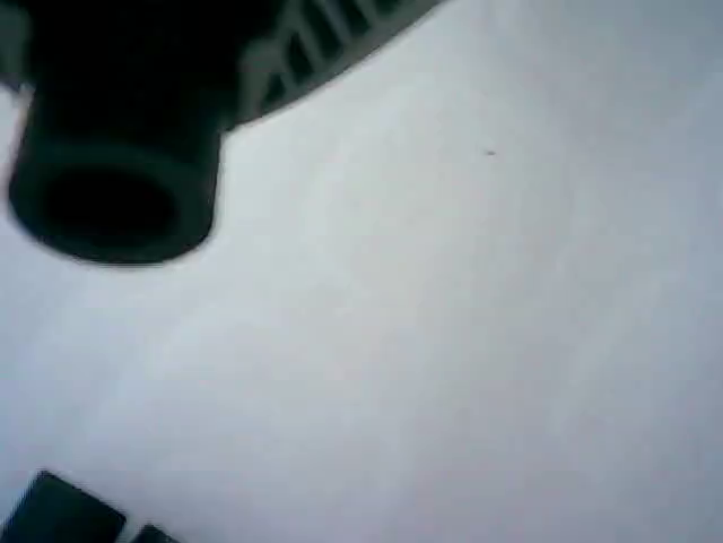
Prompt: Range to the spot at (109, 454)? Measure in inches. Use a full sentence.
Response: Along the camera's viewing axis, the spot at (109, 454) is 9.7 in out.

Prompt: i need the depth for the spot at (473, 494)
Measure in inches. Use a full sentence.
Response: The depth of the spot at (473, 494) is 10.1 in.

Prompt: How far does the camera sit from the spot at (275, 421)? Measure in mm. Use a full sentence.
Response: Looking through the camera, the spot at (275, 421) is about 246 mm away.

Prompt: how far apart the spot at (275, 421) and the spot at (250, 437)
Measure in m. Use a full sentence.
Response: The direct distance between the spot at (275, 421) and the spot at (250, 437) works out to 0.015 m.

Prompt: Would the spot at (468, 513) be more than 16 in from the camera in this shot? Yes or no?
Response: No

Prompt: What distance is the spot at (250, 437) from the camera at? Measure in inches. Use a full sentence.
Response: The spot at (250, 437) has a depth from the camera of 9.7 in.

